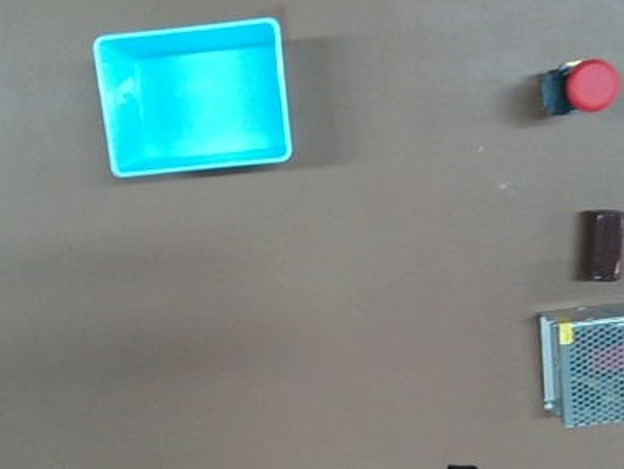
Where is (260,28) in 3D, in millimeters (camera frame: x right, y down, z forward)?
(-41, -162, 489)

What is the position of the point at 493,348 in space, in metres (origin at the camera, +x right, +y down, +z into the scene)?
(0.171, 0.108, 0.584)

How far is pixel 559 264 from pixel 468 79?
0.19 meters

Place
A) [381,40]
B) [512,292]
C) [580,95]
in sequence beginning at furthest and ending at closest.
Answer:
[512,292] > [381,40] > [580,95]

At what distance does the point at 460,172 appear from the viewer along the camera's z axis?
0.56 m

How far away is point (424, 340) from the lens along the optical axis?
0.58 meters

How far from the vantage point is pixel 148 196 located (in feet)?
1.86

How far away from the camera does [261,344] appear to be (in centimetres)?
58.8

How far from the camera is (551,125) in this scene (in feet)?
1.80

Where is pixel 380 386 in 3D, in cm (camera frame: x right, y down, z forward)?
(6.5, 14.6, 59.3)

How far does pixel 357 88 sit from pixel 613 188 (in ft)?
0.81

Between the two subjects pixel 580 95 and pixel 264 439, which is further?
pixel 264 439

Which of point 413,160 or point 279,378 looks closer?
point 413,160

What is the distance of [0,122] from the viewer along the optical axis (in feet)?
1.83

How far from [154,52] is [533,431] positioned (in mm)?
497

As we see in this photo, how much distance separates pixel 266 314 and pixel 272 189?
11.8 cm

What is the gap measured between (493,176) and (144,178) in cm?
31.5

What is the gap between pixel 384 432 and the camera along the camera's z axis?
23.67 inches

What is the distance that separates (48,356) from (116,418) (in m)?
0.09

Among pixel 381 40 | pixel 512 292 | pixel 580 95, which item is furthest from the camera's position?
pixel 512 292

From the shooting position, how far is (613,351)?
54.4cm

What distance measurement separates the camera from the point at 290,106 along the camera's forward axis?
55.1cm

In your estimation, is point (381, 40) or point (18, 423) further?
point (18, 423)
